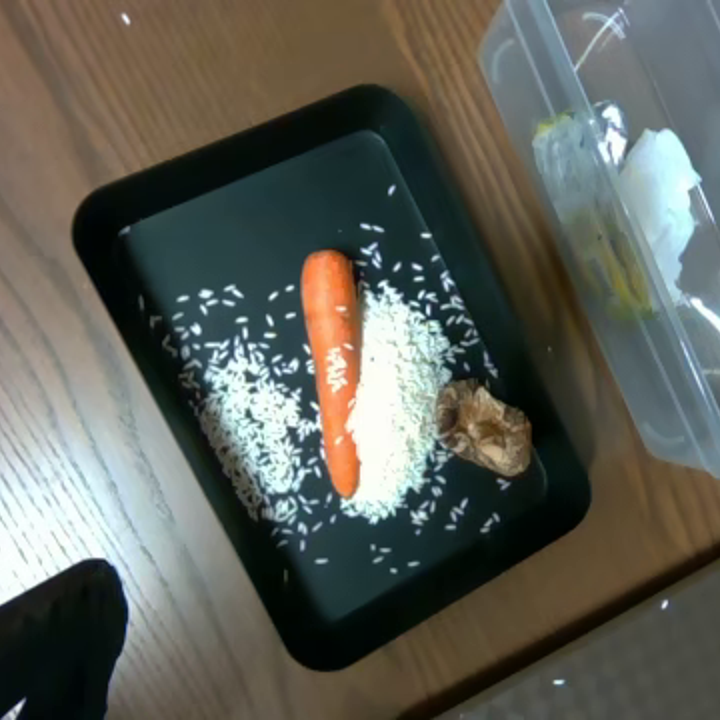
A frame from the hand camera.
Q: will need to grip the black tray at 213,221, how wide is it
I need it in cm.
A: 19.8 cm
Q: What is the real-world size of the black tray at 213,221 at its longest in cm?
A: 28.5 cm
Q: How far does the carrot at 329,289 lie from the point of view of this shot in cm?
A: 35.3 cm
